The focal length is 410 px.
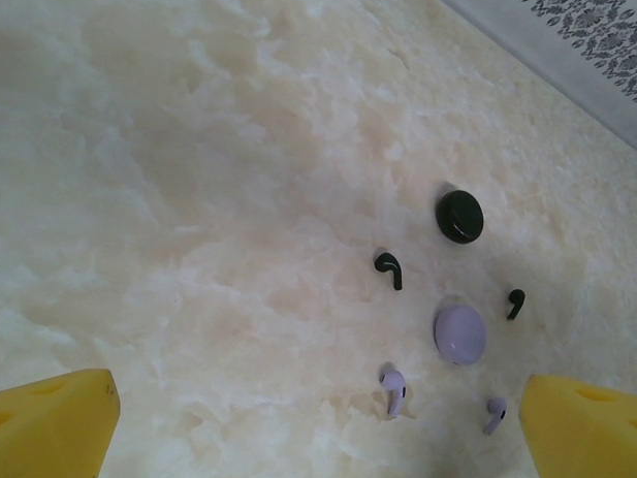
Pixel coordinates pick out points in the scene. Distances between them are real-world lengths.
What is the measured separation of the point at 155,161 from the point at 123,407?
0.137 meters

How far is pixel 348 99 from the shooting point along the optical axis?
1.119 feet

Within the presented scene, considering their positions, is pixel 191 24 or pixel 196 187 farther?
pixel 191 24

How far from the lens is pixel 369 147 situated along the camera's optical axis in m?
0.342

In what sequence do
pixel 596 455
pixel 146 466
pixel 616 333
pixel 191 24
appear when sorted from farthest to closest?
pixel 616 333
pixel 191 24
pixel 146 466
pixel 596 455

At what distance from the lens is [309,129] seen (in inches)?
12.24

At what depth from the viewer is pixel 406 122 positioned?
37.6cm

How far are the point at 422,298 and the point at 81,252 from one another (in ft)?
0.816

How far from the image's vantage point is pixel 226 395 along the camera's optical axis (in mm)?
233

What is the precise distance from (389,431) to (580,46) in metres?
0.562

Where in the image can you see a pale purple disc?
[460, 333]

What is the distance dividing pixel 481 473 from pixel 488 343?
107mm

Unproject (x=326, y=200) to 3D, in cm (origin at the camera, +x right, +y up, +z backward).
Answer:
(0.6, 2.8, -30.5)

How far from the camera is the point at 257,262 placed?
262mm

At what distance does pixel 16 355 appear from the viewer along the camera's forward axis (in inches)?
7.29

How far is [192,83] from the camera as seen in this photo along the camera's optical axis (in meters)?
0.266

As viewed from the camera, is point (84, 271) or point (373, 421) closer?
point (84, 271)

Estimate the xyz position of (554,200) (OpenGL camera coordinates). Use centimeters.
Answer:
(29.0, 4.7, -49.7)

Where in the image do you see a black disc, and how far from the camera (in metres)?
(458, 216), 0.356 metres
